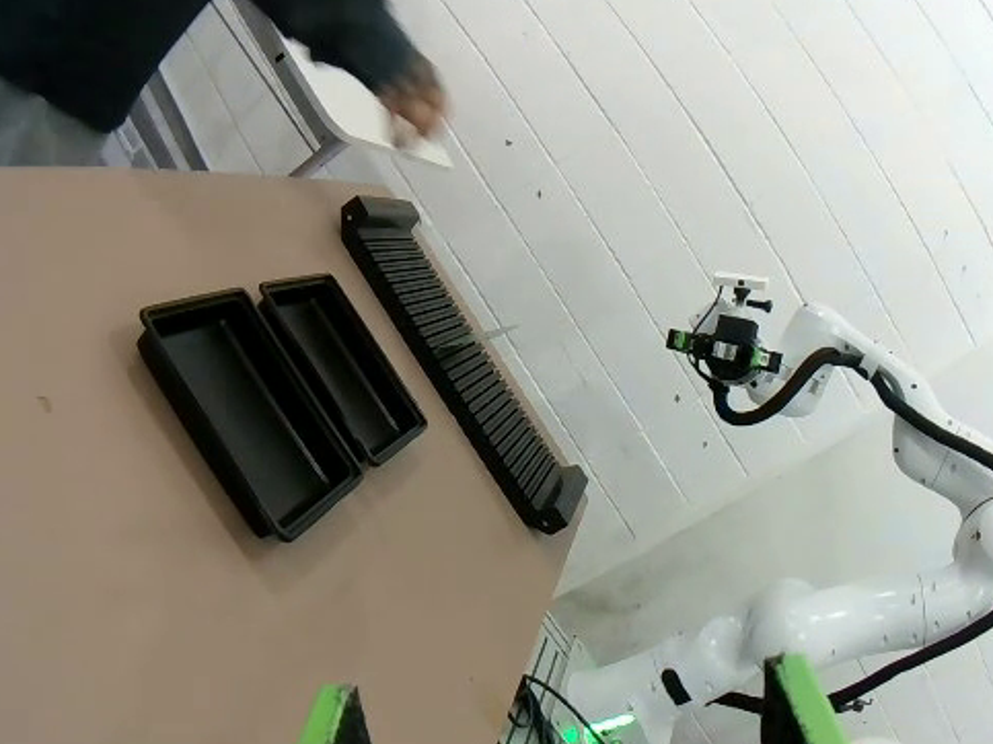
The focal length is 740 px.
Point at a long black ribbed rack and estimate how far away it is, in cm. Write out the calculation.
Pixel: (543, 488)
Edge pixels: (360, 197), (569, 523)
Apparent span = sqrt((569 - 360)**2 + (523 - 197)**2) = 387 px
Actual span ~ 47.3 cm
Distance from the camera = focal length * actual span / apparent span = 740 * 47.3 / 387 = 90.4 cm
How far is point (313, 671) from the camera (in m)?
0.459
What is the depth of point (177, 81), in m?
2.082
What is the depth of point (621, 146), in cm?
188.3
